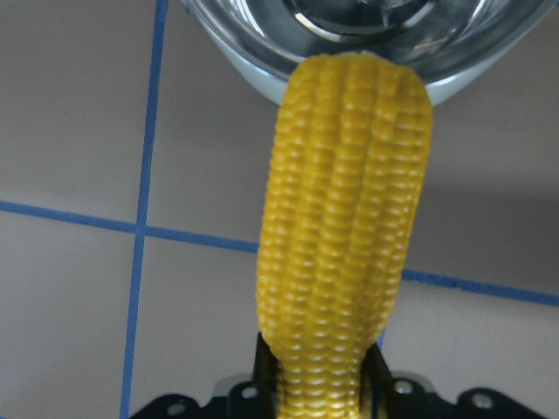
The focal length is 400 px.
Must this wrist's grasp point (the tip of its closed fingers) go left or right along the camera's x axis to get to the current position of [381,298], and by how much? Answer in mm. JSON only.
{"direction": "right", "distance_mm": 19}

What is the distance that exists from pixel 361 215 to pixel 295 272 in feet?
0.087

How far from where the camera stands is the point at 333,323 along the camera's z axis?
0.415ft

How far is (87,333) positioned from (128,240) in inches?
4.36

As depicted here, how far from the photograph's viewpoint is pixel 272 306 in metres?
0.130

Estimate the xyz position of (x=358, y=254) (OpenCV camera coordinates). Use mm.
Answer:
(22, 14, 121)

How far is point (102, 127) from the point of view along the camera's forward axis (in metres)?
0.384

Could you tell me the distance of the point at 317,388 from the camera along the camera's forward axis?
130 millimetres

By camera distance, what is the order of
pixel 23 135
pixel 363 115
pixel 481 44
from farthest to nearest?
pixel 23 135, pixel 481 44, pixel 363 115

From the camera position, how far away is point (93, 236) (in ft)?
1.309

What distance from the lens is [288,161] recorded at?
0.403 feet

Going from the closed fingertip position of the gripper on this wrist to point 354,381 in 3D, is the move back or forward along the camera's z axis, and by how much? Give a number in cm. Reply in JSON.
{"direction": "back", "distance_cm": 2.8}

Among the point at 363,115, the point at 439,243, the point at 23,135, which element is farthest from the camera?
the point at 23,135

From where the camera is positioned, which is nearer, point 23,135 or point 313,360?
point 313,360

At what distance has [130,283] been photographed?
1.311ft

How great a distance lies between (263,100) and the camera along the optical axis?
361 mm

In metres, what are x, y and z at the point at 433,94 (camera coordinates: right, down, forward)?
(0.088, -0.067, 0.236)

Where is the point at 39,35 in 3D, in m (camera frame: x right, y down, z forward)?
(-0.231, -0.165, 0.382)

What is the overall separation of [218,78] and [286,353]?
0.291m

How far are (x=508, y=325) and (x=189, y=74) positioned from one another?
36.2 centimetres

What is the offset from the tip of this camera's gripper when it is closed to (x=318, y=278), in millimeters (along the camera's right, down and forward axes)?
(-1, -37, -37)

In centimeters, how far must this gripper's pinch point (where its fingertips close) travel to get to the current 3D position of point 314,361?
3.3

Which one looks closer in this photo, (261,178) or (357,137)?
(357,137)

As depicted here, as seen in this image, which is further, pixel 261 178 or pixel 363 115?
pixel 261 178

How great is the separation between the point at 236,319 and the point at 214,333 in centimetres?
2.7

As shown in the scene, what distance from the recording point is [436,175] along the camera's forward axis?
0.348m

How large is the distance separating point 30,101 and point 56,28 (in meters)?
0.074
